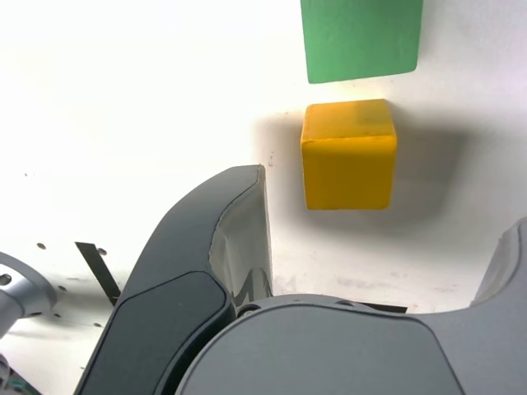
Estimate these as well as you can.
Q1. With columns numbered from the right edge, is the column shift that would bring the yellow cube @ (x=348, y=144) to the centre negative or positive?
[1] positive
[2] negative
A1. [1]

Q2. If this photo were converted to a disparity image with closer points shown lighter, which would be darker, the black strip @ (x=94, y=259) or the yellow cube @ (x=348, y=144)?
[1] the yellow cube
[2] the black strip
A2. [2]

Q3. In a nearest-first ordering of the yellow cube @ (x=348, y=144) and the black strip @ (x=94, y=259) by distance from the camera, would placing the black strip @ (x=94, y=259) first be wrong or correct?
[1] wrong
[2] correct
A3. [1]

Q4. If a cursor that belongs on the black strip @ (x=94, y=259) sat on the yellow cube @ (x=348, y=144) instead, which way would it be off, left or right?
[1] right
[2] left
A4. [1]

